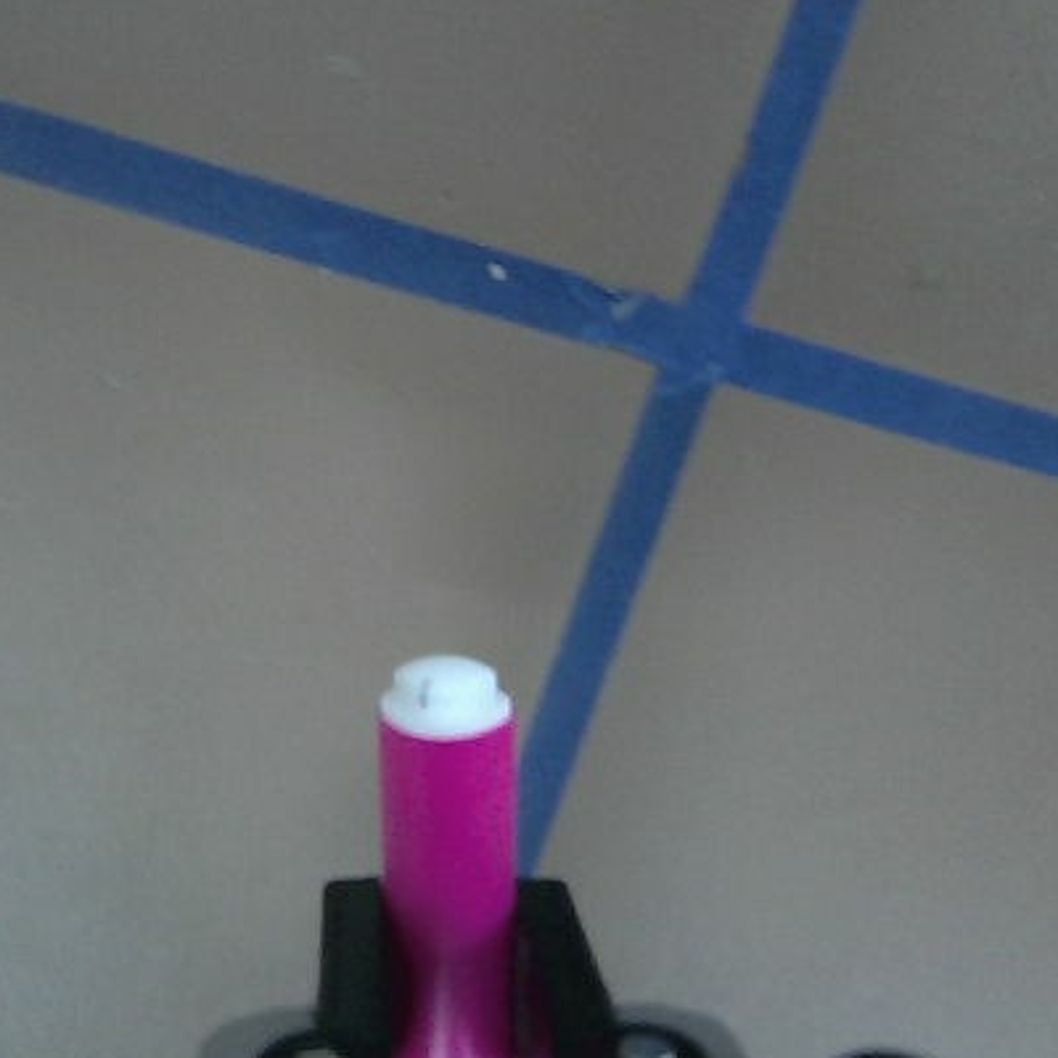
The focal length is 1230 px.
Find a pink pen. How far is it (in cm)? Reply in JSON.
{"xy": [445, 715], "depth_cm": 13.3}
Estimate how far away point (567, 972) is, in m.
0.13
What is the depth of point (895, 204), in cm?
19.0
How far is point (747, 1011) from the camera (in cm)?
22.6
